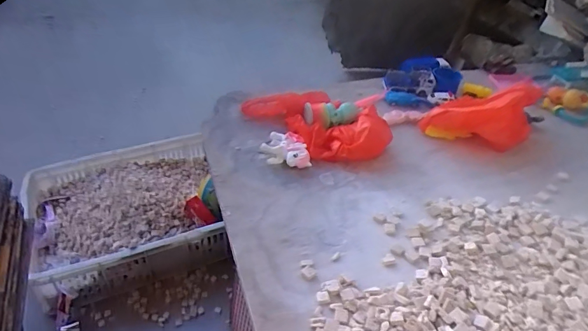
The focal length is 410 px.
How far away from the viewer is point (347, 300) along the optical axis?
49.9cm

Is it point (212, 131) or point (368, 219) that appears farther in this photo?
point (212, 131)

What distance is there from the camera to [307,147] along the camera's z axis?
693 millimetres

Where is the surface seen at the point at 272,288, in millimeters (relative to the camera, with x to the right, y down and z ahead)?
(-26, 151, 508)

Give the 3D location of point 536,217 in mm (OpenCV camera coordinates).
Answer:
(363, 78, 618)

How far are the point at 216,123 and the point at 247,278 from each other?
343 millimetres

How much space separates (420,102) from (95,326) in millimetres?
881

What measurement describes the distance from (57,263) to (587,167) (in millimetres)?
1127

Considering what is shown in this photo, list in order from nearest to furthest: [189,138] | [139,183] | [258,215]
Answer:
[258,215] < [139,183] < [189,138]

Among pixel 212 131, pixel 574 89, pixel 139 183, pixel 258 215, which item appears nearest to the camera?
pixel 258 215

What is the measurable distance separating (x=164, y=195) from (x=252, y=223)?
21.73 inches

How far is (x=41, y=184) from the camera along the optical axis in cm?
113.8

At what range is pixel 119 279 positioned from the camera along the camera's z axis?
3.226 feet

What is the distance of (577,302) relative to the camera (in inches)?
19.77

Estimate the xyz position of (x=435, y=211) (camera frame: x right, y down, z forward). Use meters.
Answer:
(0.218, 0.071, 0.634)

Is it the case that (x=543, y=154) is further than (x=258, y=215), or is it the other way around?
(x=543, y=154)

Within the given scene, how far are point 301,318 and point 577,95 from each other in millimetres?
834

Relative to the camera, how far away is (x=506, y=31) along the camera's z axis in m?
1.256

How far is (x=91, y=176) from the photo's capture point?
1.143m

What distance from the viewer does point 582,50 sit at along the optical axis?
1064 millimetres

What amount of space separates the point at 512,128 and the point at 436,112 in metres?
0.135

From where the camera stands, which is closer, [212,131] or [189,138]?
[212,131]

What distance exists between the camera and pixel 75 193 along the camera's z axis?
3.720ft
